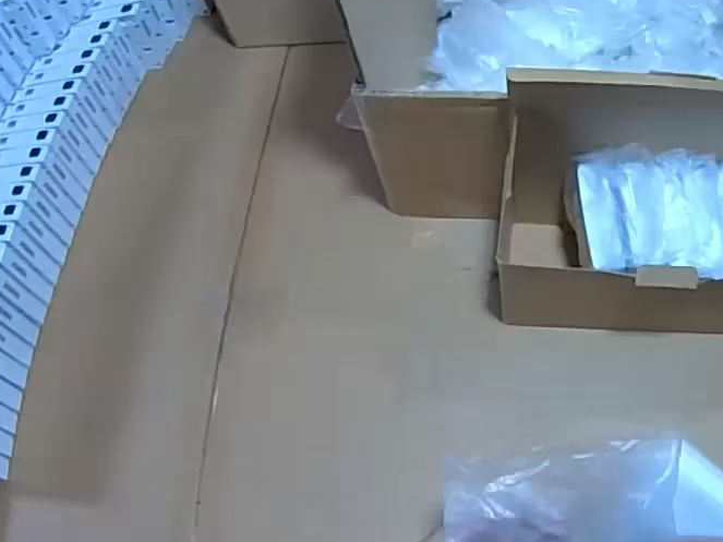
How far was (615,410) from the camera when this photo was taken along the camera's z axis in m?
0.451

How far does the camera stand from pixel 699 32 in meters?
0.498

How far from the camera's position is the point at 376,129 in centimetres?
47.3

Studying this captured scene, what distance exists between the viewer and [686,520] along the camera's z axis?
0.968 ft

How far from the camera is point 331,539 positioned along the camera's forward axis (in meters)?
0.455

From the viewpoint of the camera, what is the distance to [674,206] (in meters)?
0.409

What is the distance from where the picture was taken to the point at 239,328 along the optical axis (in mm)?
552

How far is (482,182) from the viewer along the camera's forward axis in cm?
47.6
